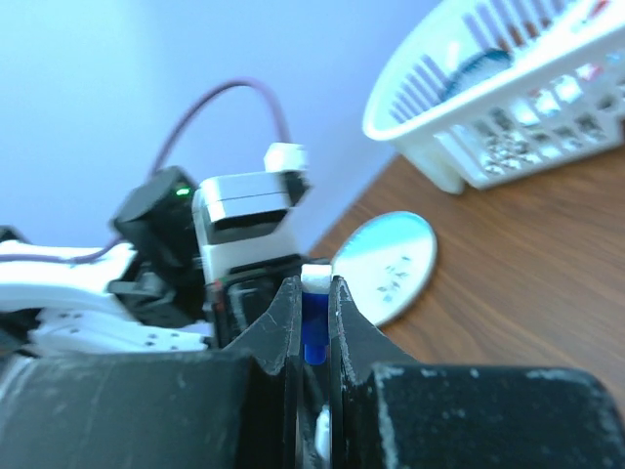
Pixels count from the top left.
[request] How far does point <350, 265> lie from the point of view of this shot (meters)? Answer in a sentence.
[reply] The distance from the camera to point <350, 265> comes out to 0.648m.
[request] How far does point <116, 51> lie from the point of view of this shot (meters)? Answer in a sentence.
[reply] The distance from the camera to point <116, 51> comes out to 0.582m.
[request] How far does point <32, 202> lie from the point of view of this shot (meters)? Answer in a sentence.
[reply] The distance from the camera to point <32, 202> comes out to 0.624m.
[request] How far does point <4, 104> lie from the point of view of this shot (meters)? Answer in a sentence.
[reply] The distance from the camera to point <4, 104> comes out to 0.562m.
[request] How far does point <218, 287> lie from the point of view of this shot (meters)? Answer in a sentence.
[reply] The distance from the camera to point <218, 287> comes out to 0.218m.
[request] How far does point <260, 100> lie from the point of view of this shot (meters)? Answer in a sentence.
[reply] The distance from the camera to point <260, 100> comes out to 0.676m.
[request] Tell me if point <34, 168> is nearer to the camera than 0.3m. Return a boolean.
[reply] false
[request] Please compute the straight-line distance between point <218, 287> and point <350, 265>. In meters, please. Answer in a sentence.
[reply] The estimated distance from point <350, 265> to point <218, 287> is 0.443m.
